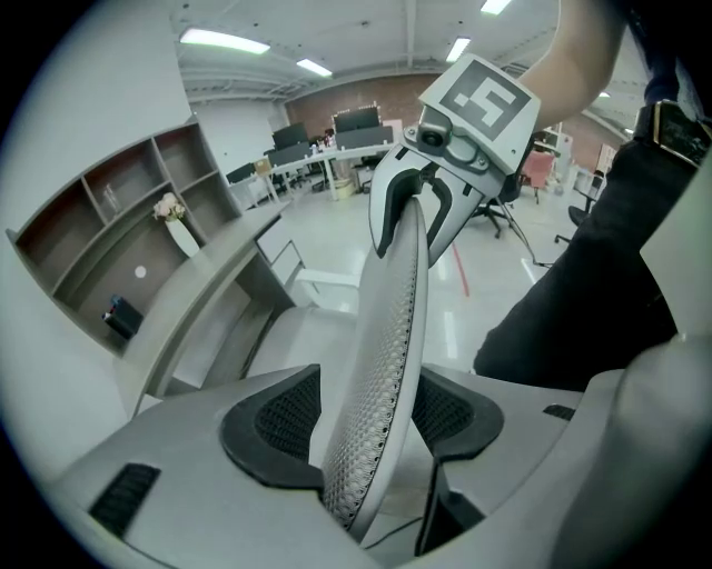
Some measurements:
Looking at pixel (295, 162) and pixel (496, 272), the one further back is pixel (295, 162).
When pixel (350, 228) and pixel (208, 233) are compared by distance to the camera, the closer is pixel (208, 233).
The distance from the camera to pixel (363, 199) is 2.47m.
Measured from the camera, pixel (424, 391) is 0.07m away.
As far as I can tell, pixel (355, 262) is 1.51m from the camera.
From pixel (363, 199) to pixel (295, 162) it is 1.22m.
